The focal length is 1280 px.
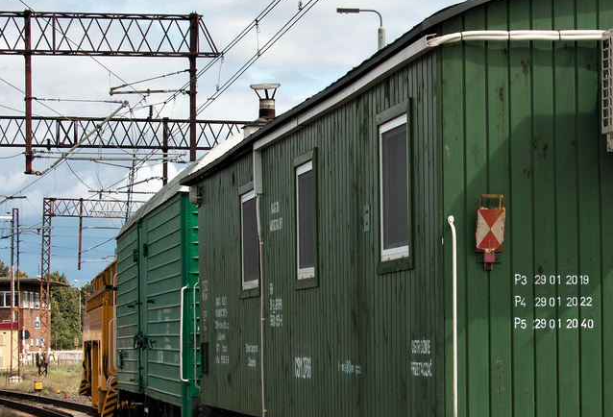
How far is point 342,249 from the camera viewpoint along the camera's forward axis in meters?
8.87

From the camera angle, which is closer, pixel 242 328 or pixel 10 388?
pixel 242 328

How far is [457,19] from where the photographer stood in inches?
269

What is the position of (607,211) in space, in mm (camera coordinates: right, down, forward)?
(1618, 18, 6795)

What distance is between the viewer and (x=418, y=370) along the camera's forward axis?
706 cm

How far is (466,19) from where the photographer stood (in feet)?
22.4

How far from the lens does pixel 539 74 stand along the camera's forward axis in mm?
6820

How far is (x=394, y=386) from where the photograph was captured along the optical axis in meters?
7.56

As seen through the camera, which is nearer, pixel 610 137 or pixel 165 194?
pixel 610 137

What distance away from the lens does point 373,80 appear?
8027 millimetres

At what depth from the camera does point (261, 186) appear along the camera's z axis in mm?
11531

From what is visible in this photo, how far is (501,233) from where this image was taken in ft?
21.8

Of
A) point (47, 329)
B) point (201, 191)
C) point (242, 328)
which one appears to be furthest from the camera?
point (47, 329)

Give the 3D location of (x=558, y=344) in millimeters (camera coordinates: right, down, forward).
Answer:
(1339, 723, 6732)

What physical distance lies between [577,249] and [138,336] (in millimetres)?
13352

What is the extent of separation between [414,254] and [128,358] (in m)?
14.7

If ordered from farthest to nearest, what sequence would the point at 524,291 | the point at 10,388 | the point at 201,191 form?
the point at 10,388
the point at 201,191
the point at 524,291

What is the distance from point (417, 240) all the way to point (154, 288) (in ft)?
37.1

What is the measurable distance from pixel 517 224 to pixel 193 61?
23.3 metres

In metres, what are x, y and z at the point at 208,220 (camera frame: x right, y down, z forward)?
(-1.06, 0.13, 14.21)

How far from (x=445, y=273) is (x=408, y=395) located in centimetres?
94

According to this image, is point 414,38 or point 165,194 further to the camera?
point 165,194

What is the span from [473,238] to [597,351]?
0.91 metres
